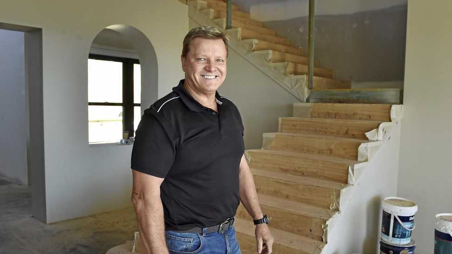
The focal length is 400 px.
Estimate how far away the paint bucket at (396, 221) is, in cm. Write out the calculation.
Edges: (398, 197), (398, 245)
Actual span ~ 34.9 cm
Apparent span = 245 - 197 = 48 px
Depth = focal length * actual span / apparent span = 400 * 34.9 / 48 = 290.8 cm
